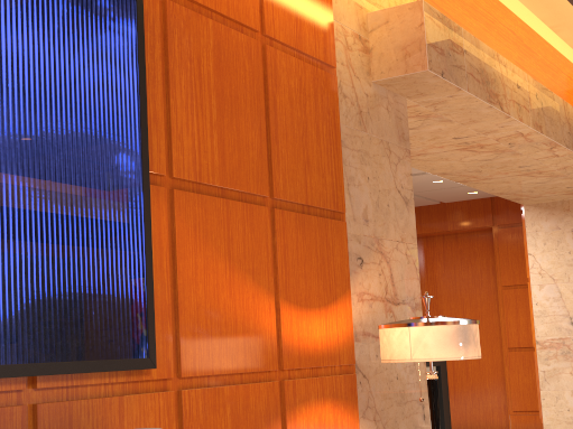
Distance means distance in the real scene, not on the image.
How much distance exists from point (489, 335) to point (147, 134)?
10.4 metres

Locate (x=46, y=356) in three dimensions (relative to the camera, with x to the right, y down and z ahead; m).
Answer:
(-0.77, 0.46, 3.17)

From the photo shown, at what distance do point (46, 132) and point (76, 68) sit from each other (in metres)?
0.30

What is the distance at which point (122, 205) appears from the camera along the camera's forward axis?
360 centimetres

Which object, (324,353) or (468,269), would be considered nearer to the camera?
(324,353)

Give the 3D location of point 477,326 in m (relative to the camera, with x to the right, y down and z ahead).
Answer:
(0.85, 0.50, 4.50)

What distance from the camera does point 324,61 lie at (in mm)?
5317

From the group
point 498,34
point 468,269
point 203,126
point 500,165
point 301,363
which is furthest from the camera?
point 468,269

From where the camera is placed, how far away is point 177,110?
4066 millimetres

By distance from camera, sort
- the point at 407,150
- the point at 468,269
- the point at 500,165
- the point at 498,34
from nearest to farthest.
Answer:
the point at 407,150, the point at 498,34, the point at 500,165, the point at 468,269

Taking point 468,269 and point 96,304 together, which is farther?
point 468,269

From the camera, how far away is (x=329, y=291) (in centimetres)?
505

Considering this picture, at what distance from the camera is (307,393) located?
15.5 ft

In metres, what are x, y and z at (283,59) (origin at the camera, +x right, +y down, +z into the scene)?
(-0.02, -0.76, 4.91)

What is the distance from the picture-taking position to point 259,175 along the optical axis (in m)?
4.58

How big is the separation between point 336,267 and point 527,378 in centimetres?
835

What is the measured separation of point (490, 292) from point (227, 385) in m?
9.83

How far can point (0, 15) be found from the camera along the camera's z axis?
3167mm

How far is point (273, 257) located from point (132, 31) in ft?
4.44

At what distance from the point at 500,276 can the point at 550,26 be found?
4263 millimetres

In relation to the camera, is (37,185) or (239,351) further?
(239,351)

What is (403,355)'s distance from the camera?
4407 mm

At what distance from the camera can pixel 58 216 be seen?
3.30m
